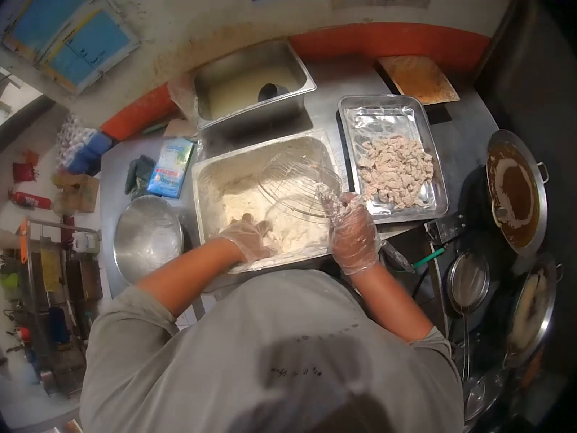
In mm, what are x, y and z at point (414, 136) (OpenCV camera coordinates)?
(395, -243, 575)

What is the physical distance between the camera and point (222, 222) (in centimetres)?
56.3

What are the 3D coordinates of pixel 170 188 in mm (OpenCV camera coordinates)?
(-365, -88, 617)

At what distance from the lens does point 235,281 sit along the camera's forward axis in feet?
2.03

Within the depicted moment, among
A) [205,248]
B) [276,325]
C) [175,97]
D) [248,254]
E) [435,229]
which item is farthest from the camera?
[435,229]

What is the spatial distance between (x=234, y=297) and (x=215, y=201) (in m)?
0.28

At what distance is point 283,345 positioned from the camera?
0.787 ft

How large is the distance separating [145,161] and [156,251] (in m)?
0.30

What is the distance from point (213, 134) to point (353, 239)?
520 mm

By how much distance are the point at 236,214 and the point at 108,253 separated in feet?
1.91

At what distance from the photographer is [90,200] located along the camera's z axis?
1.50 m

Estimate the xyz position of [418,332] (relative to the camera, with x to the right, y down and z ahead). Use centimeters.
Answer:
(23.0, 20.0, 29.9)

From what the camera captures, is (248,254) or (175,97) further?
(175,97)

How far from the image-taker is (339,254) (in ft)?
1.26

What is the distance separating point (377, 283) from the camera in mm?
361

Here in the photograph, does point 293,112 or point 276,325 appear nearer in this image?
point 276,325

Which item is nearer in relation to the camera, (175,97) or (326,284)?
(326,284)

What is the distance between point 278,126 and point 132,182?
0.52m

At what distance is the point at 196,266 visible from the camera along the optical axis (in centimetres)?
35.6

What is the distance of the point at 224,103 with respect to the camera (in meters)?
0.60

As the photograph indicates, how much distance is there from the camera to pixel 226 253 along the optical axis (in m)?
0.40

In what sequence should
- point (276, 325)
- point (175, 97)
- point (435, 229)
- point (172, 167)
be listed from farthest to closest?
1. point (435, 229)
2. point (172, 167)
3. point (175, 97)
4. point (276, 325)

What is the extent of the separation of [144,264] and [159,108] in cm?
53.3
